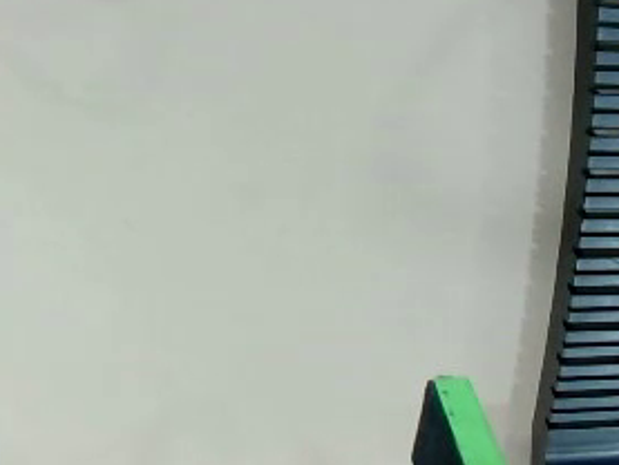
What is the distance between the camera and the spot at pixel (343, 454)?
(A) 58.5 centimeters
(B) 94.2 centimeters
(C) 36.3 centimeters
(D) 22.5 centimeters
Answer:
C
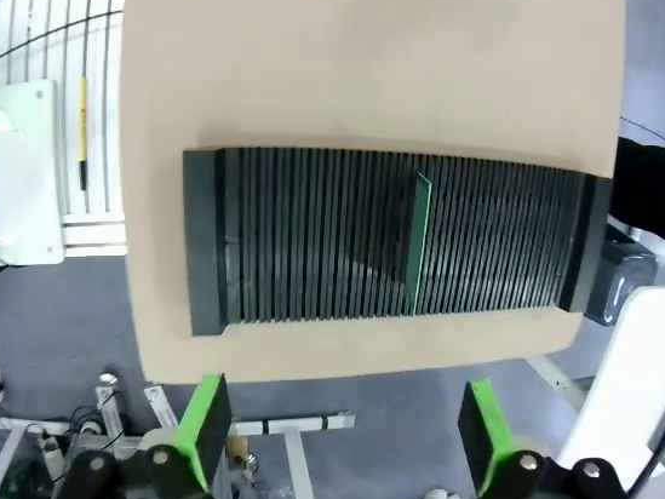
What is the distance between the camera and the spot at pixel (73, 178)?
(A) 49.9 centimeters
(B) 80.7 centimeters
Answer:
A
